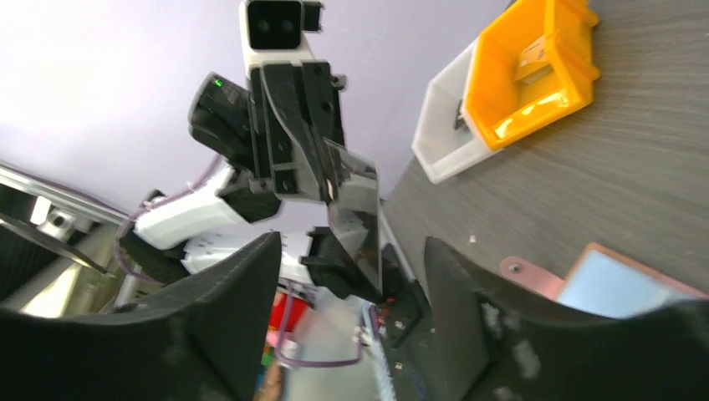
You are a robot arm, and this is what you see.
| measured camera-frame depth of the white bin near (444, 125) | 578mm |
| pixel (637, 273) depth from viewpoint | 256mm |
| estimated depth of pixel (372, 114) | 751mm |
